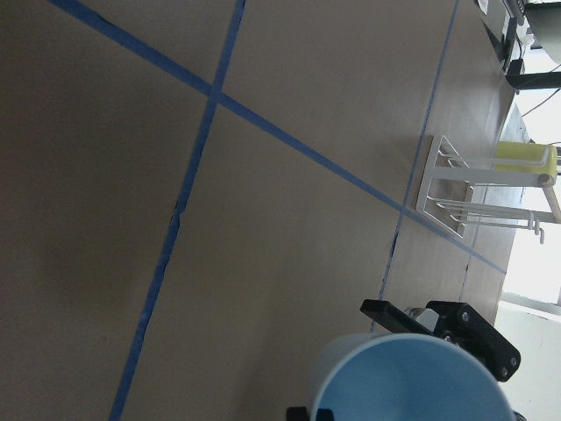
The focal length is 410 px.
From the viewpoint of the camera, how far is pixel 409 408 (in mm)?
241

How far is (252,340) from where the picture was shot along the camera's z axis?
1.355 ft

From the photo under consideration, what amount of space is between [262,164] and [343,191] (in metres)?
0.145

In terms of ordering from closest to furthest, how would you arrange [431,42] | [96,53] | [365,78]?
[96,53], [365,78], [431,42]

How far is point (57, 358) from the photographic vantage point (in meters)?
0.269

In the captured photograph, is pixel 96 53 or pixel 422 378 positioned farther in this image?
pixel 96 53

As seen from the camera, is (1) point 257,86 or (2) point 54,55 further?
(1) point 257,86

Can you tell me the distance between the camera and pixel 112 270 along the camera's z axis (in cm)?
28.9

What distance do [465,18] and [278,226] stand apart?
21.56 inches

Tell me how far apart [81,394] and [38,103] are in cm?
19.7

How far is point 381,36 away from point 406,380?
1.370ft

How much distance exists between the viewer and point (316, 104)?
16.96 inches

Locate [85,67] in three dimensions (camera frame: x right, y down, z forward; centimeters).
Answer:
(-12.2, -9.1, 25.5)

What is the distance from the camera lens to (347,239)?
1.702 feet

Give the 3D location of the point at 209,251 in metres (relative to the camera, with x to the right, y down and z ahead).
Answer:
(-0.061, 0.033, 0.353)

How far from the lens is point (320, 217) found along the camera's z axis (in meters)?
0.468

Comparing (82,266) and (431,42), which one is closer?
(82,266)

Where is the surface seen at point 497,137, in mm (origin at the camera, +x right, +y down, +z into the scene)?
(501, -175, 942)

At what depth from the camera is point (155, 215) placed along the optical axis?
1.010ft

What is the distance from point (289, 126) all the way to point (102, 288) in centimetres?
22.7

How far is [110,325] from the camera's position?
0.962 feet

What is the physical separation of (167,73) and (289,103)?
0.448 ft

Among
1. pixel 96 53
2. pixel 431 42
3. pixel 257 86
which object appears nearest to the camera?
pixel 96 53
